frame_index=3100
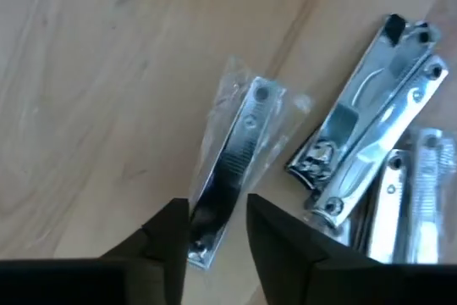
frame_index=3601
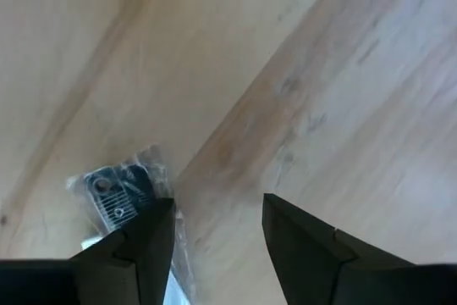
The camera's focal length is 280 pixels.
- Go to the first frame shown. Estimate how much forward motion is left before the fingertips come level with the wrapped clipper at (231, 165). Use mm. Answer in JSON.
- {"result_mm": 8}
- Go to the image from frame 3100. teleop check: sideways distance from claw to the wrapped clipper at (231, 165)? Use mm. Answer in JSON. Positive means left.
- {"left_mm": -6}
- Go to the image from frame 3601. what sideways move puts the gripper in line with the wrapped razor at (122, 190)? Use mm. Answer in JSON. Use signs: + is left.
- {"left_mm": 35}
